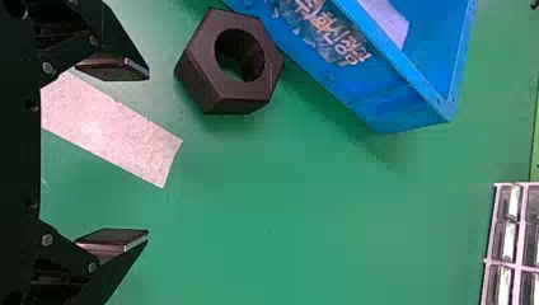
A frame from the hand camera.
<question>How wide does the hand have to open to take the nut near (230, 36)?
a: 4.0 centimeters
b: 8.4 centimeters
c: 1.9 centimeters</question>
<answer>b</answer>
<question>How far away does the nut near (230, 36) sit from the point where this was shot?
a: 11.9 centimeters
b: 17.7 centimeters
c: 26.3 centimeters</question>
<answer>c</answer>
